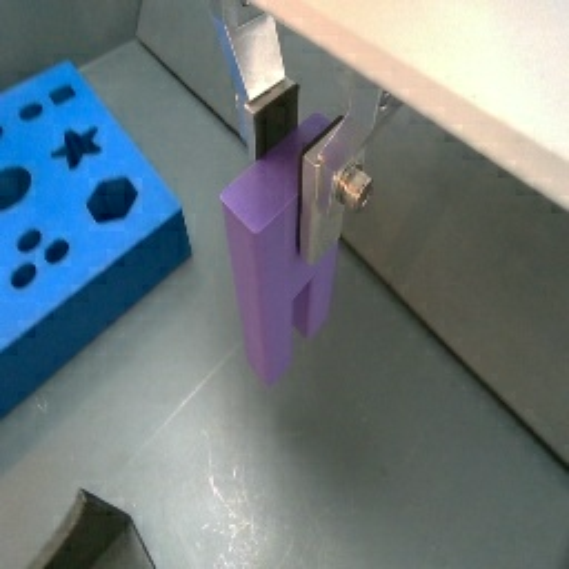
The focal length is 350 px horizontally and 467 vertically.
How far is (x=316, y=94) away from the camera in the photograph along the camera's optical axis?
1.142ft

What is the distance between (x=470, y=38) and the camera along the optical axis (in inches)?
2.52

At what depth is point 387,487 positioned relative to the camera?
0.252 meters

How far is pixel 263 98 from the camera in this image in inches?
5.31

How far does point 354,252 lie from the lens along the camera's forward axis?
343 millimetres

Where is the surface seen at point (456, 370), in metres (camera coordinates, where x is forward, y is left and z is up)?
(0.292, -0.152, -0.055)

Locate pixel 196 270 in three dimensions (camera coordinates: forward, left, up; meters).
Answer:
(0.331, 0.077, 0.010)

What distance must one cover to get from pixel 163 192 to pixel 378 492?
0.252 metres

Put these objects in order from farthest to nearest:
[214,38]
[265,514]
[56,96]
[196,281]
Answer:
[214,38]
[56,96]
[196,281]
[265,514]

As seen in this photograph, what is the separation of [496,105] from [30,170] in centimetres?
37.0

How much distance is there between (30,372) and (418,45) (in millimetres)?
308

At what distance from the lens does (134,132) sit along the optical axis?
0.414 m

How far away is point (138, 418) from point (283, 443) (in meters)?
0.114

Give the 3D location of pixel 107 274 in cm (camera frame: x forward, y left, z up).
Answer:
(27.4, 13.5, 0.6)

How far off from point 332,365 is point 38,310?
8.97 inches

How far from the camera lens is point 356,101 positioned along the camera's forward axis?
0.107m

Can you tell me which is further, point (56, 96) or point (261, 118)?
point (56, 96)

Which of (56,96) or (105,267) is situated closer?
(105,267)

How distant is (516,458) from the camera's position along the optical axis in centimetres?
26.3

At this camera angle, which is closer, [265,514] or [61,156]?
[265,514]

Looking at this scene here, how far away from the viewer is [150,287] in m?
0.318

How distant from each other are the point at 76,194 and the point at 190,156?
132 millimetres

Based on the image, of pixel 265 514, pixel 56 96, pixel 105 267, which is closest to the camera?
pixel 265 514
